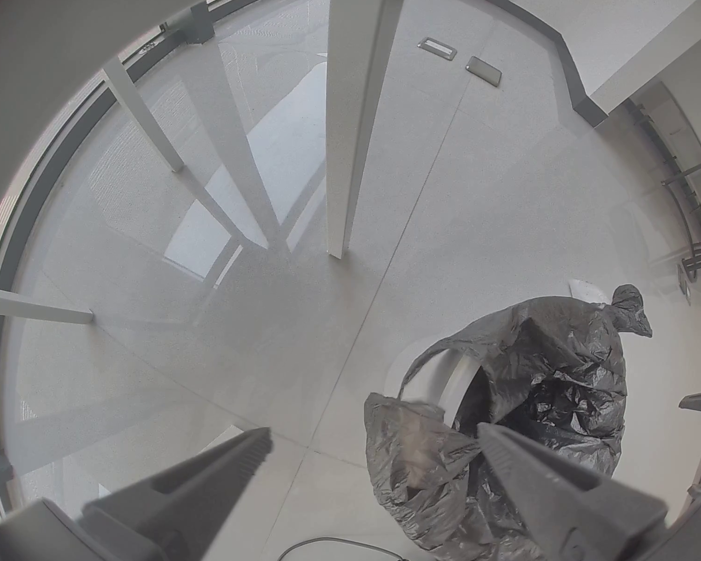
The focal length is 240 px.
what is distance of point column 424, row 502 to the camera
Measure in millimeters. The camera is 101 mm from point column 424, row 502.
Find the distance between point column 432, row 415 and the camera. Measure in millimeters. Point column 432, row 415 sits about 124 mm away.
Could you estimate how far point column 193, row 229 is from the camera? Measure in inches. Its depth is about 14.7 in.
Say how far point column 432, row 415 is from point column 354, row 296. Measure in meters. The distance is about 0.257 m.
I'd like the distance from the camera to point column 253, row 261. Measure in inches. Roughly 14.5 in.
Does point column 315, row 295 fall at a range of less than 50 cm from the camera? Yes.
